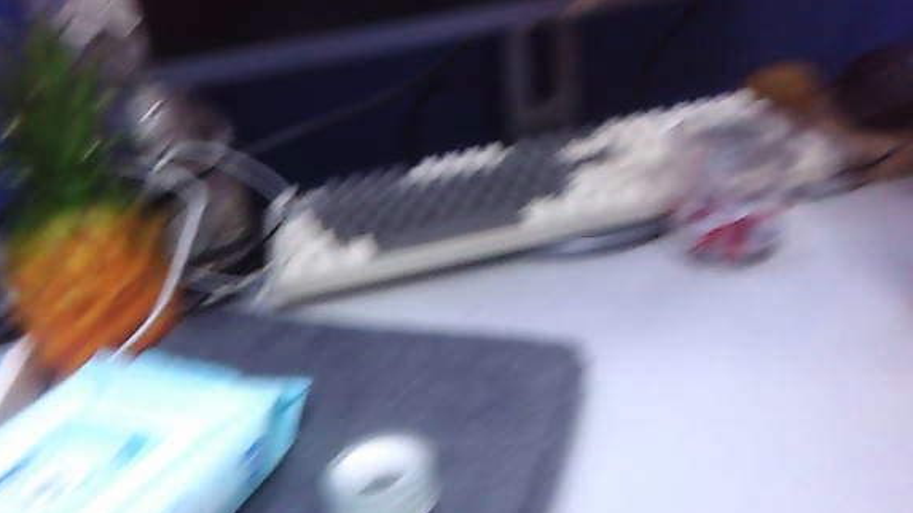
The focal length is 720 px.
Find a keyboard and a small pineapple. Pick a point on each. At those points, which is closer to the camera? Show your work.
Keyboard: pixel (606, 187), depth ≈ 56.2 cm
Small pineapple: pixel (86, 244), depth ≈ 44.2 cm
Depths: 44.2 < 56.2
Closer to the camera: small pineapple
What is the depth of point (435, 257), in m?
0.540
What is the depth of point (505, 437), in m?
0.346
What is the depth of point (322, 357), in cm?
43.5
